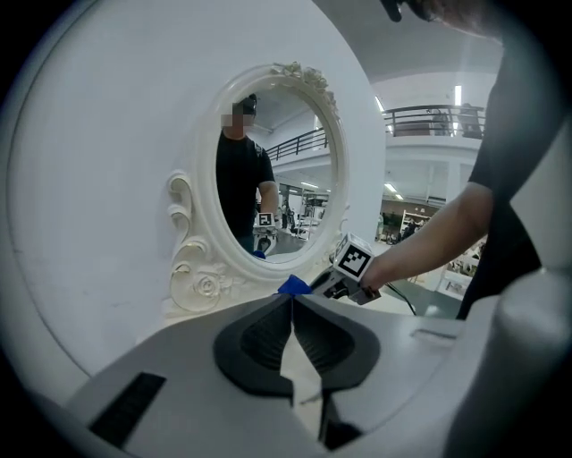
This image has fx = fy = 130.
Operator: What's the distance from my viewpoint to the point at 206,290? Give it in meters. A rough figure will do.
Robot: 0.26m
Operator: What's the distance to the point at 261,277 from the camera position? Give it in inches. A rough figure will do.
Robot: 14in
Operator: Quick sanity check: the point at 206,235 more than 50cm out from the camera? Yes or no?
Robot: No
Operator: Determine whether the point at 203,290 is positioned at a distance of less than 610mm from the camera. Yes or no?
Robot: Yes
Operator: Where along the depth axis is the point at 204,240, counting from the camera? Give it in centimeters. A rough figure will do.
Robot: 26cm
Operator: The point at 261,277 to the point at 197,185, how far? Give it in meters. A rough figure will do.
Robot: 0.28m
